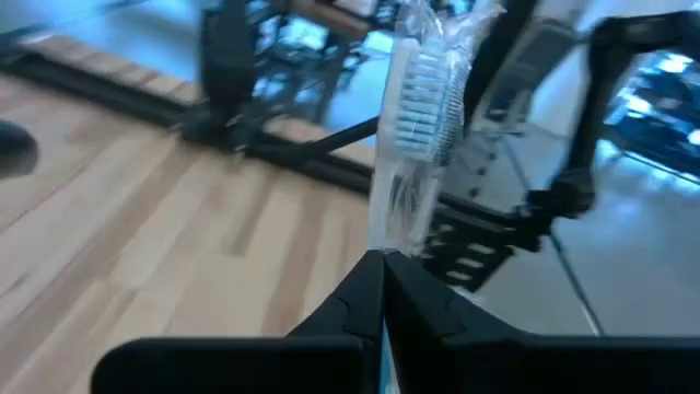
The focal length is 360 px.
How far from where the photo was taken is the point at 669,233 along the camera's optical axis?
10.423ft

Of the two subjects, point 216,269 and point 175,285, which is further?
point 216,269

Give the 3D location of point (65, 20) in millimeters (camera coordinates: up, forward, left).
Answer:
(1283, 2497, 2046)

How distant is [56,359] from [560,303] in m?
2.22

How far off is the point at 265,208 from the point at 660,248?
3.58 meters

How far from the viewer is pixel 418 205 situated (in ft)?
0.35

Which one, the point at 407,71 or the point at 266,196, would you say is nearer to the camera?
the point at 407,71

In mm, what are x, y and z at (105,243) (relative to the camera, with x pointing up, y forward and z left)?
(-50, 405, 285)

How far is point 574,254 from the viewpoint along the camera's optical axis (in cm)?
241.0

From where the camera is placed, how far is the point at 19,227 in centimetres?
38.6

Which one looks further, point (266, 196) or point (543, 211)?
point (543, 211)

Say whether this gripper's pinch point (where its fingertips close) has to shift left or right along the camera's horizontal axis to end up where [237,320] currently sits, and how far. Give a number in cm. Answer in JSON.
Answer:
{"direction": "left", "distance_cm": 13.7}

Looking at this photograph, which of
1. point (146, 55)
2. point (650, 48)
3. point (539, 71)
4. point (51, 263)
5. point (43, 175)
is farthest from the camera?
point (146, 55)

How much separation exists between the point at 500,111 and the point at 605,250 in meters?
1.35

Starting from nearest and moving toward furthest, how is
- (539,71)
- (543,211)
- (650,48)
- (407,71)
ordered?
(407,71)
(650,48)
(543,211)
(539,71)

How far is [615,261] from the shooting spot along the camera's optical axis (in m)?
2.50

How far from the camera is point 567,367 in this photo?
3.5 centimetres

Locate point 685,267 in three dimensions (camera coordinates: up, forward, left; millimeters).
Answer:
(-529, 2762, -2624)

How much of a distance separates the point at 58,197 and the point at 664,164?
4.96 m

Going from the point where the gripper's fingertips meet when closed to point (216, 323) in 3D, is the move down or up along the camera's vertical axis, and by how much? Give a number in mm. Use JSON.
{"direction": "down", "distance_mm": 113}

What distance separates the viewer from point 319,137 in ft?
2.46

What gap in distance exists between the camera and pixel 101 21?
8.737 feet

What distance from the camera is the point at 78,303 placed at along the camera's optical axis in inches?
13.67

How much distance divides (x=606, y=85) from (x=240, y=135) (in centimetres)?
57.2

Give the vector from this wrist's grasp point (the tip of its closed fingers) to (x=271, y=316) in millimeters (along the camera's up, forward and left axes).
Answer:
(-115, 299, 103)

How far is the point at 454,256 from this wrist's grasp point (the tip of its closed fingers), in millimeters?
630

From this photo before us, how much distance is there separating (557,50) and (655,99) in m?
2.48
